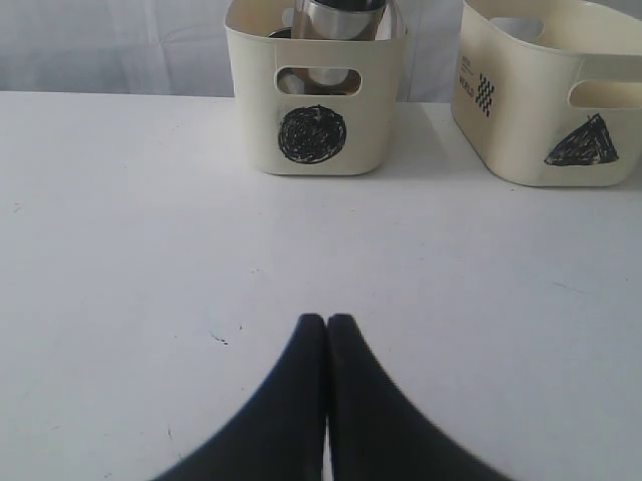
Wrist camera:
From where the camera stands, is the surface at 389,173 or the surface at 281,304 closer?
The surface at 281,304

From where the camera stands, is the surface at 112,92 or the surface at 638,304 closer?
The surface at 638,304

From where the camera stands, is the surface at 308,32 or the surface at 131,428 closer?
The surface at 131,428

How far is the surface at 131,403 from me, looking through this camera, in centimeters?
Roughly 29.0 cm

